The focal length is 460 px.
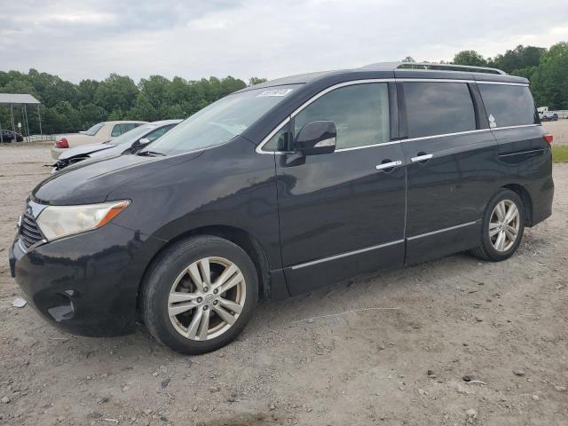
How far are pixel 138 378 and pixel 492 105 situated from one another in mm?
4057

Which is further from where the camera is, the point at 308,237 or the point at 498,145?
the point at 498,145

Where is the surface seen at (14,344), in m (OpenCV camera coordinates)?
(-1.91, 0.93, 3.26)

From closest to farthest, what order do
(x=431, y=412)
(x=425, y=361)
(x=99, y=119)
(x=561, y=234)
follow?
(x=431, y=412)
(x=425, y=361)
(x=561, y=234)
(x=99, y=119)

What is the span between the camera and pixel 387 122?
3.78 metres

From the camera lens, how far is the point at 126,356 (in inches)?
122

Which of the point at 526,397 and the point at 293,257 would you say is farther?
the point at 293,257

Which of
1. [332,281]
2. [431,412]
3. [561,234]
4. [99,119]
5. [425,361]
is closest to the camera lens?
[431,412]

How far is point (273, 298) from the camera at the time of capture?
329 cm

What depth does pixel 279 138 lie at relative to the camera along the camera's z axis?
3.25 meters

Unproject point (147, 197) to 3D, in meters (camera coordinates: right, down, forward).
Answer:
(-0.82, -0.09, 2.78)

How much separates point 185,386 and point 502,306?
2547 mm

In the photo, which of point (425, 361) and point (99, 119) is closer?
point (425, 361)

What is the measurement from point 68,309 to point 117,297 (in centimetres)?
29

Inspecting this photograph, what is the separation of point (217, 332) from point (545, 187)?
3.99m

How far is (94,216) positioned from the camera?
269 centimetres

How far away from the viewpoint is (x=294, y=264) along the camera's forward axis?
10.8 ft

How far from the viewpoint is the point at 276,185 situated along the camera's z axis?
10.3 feet

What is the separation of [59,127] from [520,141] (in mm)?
76094

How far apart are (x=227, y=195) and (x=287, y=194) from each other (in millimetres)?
443

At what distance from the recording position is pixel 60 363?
119 inches

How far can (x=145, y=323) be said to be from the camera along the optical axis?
2871 mm

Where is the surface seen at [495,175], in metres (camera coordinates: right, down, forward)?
(2.05, -0.36, 4.45)
